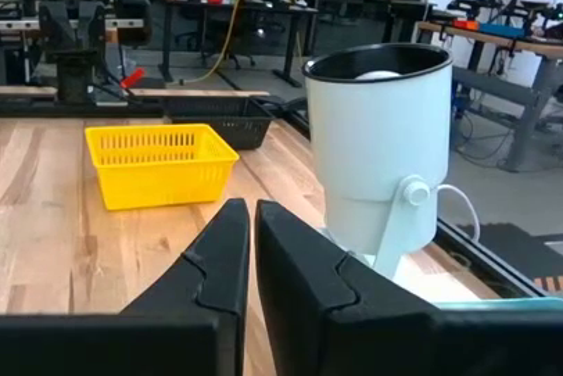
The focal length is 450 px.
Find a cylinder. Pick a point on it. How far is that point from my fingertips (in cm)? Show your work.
Where the fingertips would meet: pixel (259, 222), depth ≈ 10.9 cm
Cylinder: pixel (377, 86), depth ≈ 29.9 cm
Forward = object depth - fingertip depth = 29.9 - 10.9 = 19.0 cm
Right of the fingertips ≈ 9.7 cm
Down from the fingertips ≈ -5.7 cm
Straight-line distance = sqrt(forward^2 + right^2 + down^2) = sqrt(19.0^2 + 9.7^2 + (-5.7)^2) = 22.1 cm
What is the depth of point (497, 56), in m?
3.24
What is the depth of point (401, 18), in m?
4.07
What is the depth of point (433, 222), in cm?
35.1
